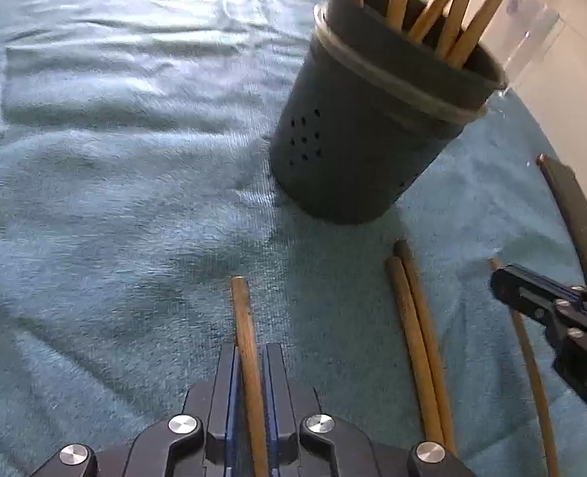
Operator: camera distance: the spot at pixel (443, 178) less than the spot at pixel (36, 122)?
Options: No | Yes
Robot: No
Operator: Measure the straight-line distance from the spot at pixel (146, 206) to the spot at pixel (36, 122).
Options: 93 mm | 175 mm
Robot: 93 mm
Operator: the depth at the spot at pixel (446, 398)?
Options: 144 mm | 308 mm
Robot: 144 mm
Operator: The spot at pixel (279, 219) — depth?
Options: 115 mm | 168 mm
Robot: 168 mm
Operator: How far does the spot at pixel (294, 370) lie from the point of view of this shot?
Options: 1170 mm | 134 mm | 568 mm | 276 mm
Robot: 134 mm
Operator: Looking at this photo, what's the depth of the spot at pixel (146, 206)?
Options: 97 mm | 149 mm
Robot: 149 mm
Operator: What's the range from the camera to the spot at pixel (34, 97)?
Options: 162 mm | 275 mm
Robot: 162 mm
